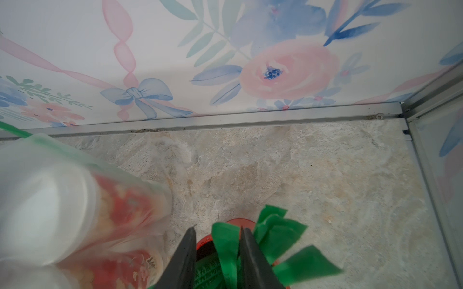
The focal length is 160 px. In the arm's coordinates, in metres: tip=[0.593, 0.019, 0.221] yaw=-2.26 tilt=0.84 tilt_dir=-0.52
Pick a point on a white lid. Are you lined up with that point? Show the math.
White lid: at (47, 224)
Going straight down, the gripper lands at: (243, 219)
Gap right in the picture: about -0.158 m
Gap up in the picture: about 0.002 m
Picture right, in the arm's axes = (cos(yaw), sin(yaw)) = (cos(-2.26), sin(-2.26)) = (-0.636, -0.772)
Picture up, in the arm's axes = (-sin(yaw), cos(yaw)) = (0.772, -0.636)
Move = gap right * picture right + gap up * picture up = -0.158 * (-0.636, -0.772) + 0.002 * (0.772, -0.636) = (0.102, 0.121) m
New position = tip + move = (0.593, 0.019) + (0.102, 0.121) = (0.695, 0.140) m
Distance to move = sqrt(0.102^2 + 0.121^2) = 0.158 m
Lined up (within 0.02 m)? 0.158 >= 0.02, so no
